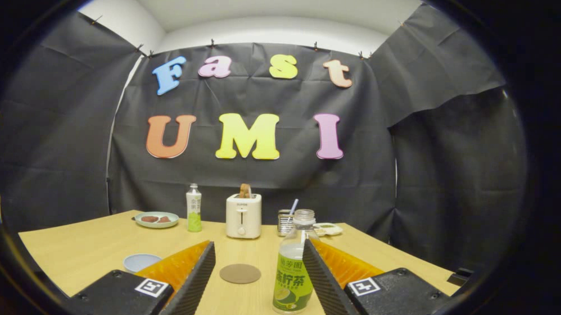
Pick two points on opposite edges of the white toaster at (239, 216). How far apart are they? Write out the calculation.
Real size ≈ 11.9 cm
Edge pixels: (226, 216), (261, 216)
Size in the image = 261 - 226 = 35 px
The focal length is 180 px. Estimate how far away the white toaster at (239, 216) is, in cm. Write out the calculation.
Depth = focal length * real size / size in the image = 180 * 11.9 / 35 = 61.2 cm
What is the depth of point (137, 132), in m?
0.95
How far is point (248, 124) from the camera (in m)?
0.94
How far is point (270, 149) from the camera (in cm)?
92.2
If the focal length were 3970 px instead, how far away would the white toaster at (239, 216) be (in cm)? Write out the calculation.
Depth = focal length * real size / size in the image = 3970 * 11.9 / 35 = 1349.8 cm
